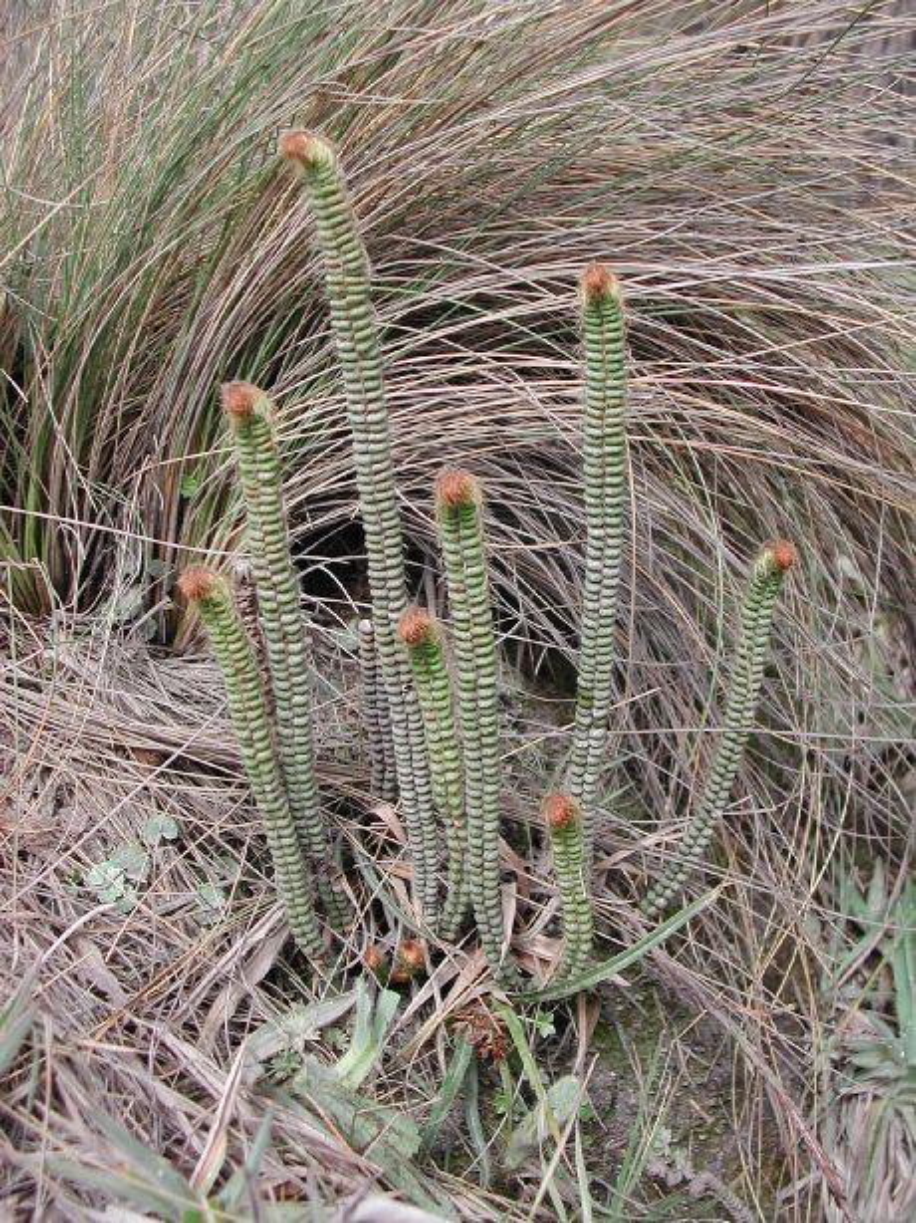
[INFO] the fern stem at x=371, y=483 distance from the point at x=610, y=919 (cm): 23.5
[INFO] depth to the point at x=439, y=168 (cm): 104.7
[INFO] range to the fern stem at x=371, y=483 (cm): 86.7
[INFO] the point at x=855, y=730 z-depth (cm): 107.6
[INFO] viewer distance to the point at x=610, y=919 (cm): 97.5
